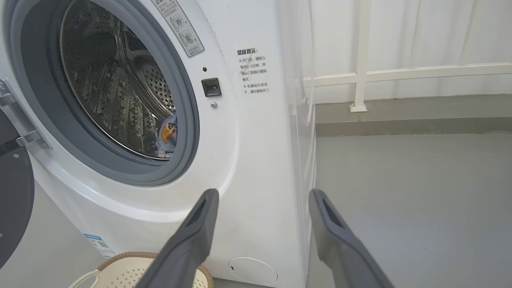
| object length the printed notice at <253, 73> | 1.8 inches |
